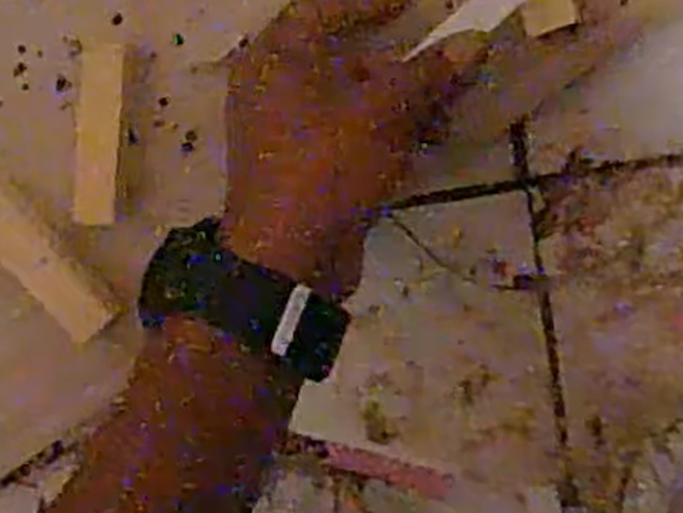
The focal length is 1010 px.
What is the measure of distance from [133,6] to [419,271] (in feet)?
0.55

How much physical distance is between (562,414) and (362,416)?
0.09 meters

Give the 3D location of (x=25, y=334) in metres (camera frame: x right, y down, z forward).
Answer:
(-0.134, 0.033, 0.423)

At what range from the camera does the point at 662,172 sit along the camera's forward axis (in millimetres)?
441

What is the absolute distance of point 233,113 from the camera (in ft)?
1.38

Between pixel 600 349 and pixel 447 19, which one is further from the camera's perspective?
pixel 600 349

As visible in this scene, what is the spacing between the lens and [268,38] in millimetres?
415

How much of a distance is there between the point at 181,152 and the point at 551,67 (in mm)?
158

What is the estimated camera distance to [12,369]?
43.0 centimetres

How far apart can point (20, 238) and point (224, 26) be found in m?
0.12

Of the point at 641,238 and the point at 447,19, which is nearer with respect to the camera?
the point at 447,19

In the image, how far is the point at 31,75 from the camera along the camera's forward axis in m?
0.41

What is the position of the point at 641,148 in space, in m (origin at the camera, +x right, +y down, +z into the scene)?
(0.126, -0.047, 0.437)

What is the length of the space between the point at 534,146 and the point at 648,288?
78 millimetres

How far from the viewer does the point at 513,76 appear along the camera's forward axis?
420mm

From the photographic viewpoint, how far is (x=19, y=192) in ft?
1.38

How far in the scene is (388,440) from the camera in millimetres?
450

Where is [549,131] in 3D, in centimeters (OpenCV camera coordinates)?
(8.8, -5.3, 43.2)

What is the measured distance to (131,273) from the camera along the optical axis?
0.42m

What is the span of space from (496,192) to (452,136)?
0.105 ft
